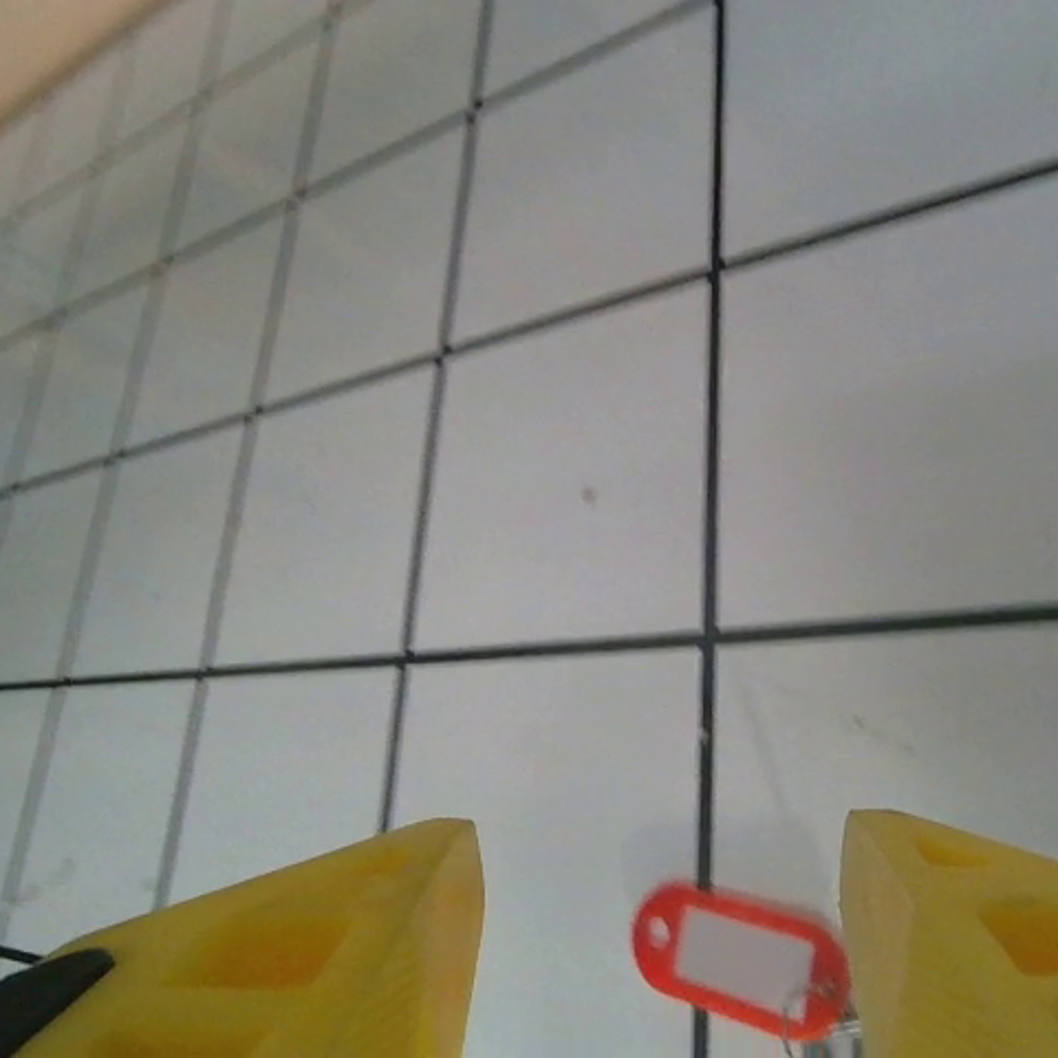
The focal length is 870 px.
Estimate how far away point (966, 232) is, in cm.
19.9
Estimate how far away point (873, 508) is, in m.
0.192
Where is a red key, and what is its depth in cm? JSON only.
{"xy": [739, 962], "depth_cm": 17.7}
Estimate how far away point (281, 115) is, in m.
0.395
